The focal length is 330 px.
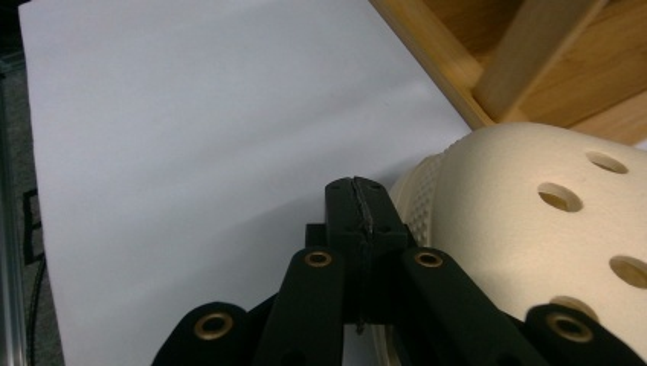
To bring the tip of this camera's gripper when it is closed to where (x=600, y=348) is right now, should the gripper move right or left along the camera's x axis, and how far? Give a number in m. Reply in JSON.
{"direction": "right", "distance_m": 0.034}

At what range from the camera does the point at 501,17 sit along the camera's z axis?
185 millimetres

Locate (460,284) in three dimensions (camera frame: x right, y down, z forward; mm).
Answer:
(26, 19, 63)

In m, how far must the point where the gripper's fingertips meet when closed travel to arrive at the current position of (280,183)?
0.05

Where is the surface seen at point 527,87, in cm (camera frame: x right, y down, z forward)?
(8.2, -3.8, 13.2)

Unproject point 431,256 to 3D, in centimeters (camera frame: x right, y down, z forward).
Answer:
(2.4, 1.6, 7.3)

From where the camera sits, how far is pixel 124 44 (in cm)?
18.7

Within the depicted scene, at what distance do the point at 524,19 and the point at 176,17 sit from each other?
0.18 metres

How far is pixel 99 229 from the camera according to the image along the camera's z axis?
0.14 meters

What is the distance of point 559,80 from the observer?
16.7cm

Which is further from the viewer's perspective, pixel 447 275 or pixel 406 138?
pixel 406 138

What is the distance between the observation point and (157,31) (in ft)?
0.62

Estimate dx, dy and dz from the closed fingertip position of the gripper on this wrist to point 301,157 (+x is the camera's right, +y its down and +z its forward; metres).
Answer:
(-0.020, -0.019, 0.042)

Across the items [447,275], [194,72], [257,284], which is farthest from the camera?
[194,72]

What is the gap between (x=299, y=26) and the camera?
0.19m

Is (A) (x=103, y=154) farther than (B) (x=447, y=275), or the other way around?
(A) (x=103, y=154)

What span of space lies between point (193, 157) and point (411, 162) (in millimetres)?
102

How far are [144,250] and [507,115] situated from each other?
0.17 metres

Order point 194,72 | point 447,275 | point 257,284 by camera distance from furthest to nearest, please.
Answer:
1. point 194,72
2. point 257,284
3. point 447,275

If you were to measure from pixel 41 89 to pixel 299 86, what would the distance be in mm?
138

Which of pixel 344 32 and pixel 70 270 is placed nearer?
pixel 70 270

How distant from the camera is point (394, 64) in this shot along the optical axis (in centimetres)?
17.7

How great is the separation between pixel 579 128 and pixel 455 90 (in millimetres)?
57

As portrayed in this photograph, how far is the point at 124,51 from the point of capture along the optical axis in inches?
7.27

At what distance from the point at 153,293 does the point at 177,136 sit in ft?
0.24

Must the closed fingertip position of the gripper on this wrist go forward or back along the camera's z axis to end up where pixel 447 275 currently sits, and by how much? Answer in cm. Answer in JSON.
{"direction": "back", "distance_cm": 4.7}

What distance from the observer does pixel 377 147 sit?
0.16 meters
